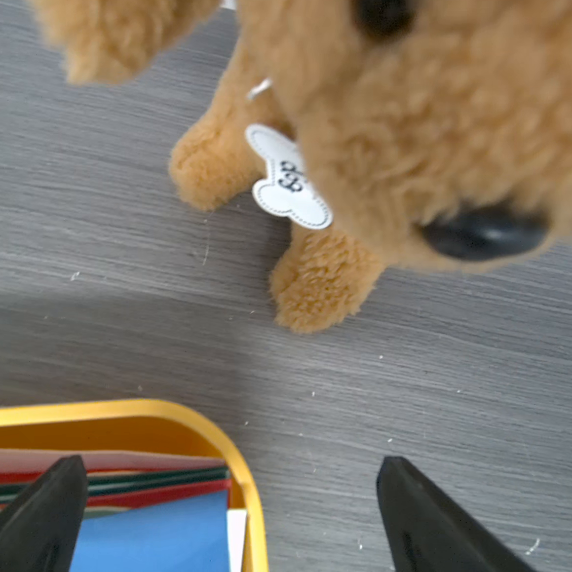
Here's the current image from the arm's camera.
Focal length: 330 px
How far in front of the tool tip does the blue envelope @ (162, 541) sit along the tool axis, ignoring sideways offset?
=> The blue envelope @ (162, 541) is 0.2 in ahead.
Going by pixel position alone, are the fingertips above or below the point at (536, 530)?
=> In the photo, the fingertips are above the point at (536, 530).
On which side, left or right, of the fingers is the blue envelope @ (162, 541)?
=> My answer: left.
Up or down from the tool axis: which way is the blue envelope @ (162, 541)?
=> It's down in the gripper's frame.
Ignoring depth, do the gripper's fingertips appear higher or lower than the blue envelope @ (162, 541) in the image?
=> In the image, the gripper's fingertips appear higher than the blue envelope @ (162, 541).
